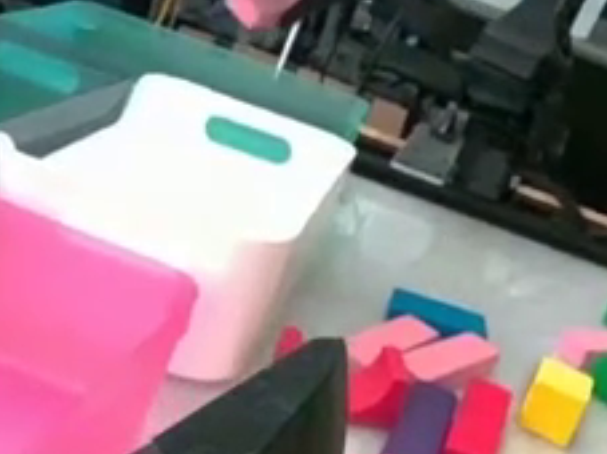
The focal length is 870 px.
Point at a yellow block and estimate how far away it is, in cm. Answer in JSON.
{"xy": [560, 396], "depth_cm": 45.4}
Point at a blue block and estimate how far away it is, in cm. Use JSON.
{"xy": [445, 316], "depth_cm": 52.3}
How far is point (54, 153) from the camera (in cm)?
44.1
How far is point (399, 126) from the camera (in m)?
0.833
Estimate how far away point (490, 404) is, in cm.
44.3
